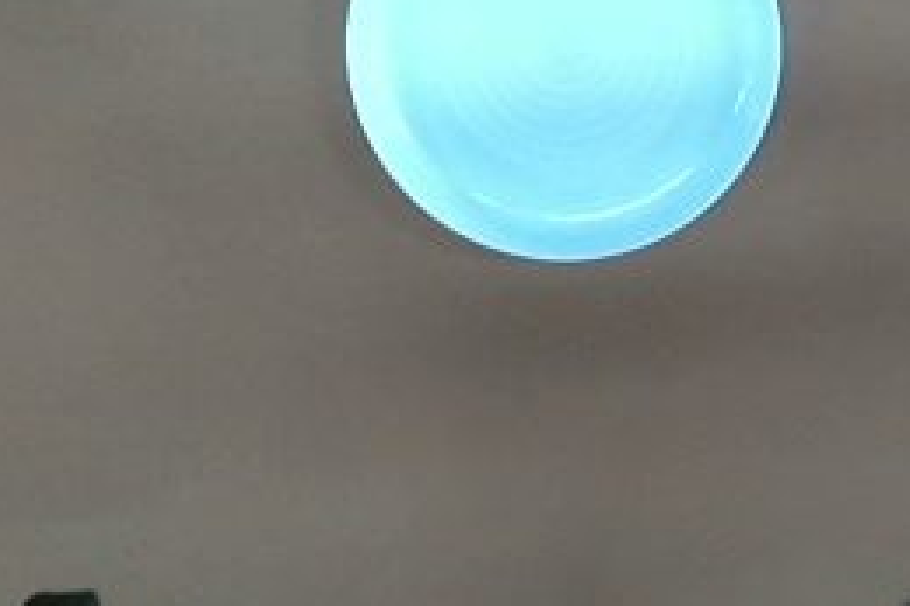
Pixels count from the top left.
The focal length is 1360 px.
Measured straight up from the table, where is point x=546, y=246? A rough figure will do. ~15 mm.
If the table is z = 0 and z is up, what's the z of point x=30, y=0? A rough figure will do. ~0 mm.
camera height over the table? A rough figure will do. ~588 mm.
